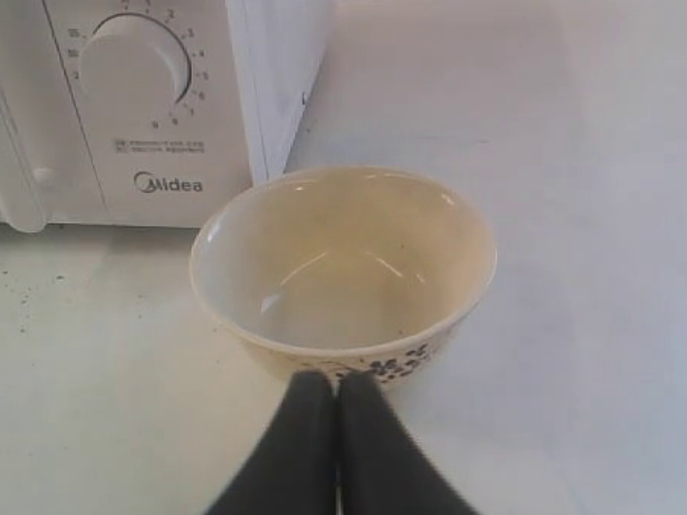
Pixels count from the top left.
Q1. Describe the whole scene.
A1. A glossy cream bowl with a dark floral pattern on its outside sits on a pale surface. Behind it to the left is part of a white appliance with a dial and the Midea name. Dark gripper fingers reach in from the bottom edge.

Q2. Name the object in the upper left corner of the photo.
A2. A white Midea microwave

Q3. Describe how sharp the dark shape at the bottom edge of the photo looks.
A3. Blurry and out of focus

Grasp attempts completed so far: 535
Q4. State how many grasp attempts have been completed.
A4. 535 grasp attempts have been completed so far.

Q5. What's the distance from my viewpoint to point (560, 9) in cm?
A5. 67.7 cm

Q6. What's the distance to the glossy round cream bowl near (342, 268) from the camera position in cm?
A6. 37.6 cm

